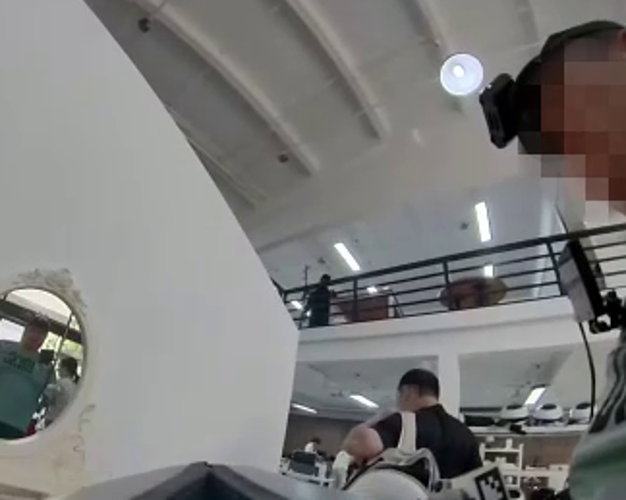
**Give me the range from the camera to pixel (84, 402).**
735 millimeters

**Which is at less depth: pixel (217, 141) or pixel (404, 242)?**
pixel (217, 141)

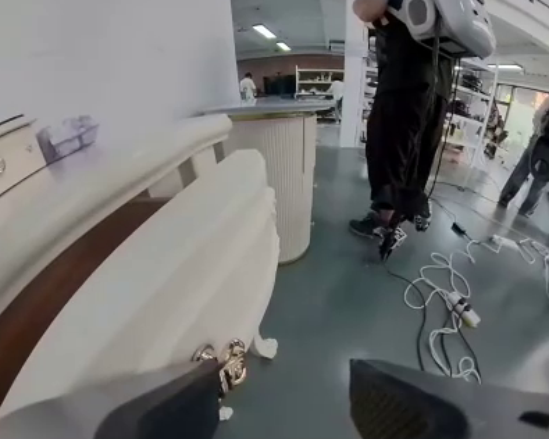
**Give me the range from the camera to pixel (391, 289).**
914 millimeters

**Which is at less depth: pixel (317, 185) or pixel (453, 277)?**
pixel (453, 277)

